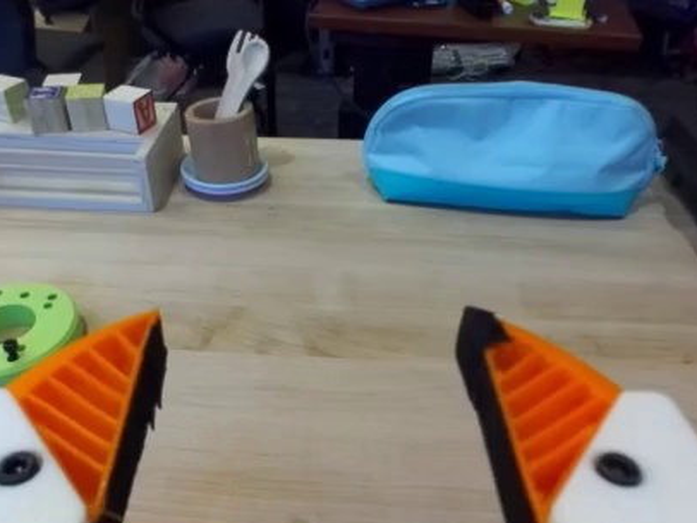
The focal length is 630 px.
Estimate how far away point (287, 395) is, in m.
0.376
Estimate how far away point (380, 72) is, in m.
1.472
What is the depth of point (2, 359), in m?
0.373
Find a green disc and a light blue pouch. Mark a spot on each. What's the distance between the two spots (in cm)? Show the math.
Green disc: at (23, 311), depth ≈ 41.3 cm
Light blue pouch: at (522, 146), depth ≈ 50.4 cm
Gap in the image plane ≈ 38.3 cm
Depth gap = 50.4 − 41.3 = 9.1 cm
Distance = √(gap in the image plane² + depth gap²) = √(38.3² + 9.1²) = 39.4 cm
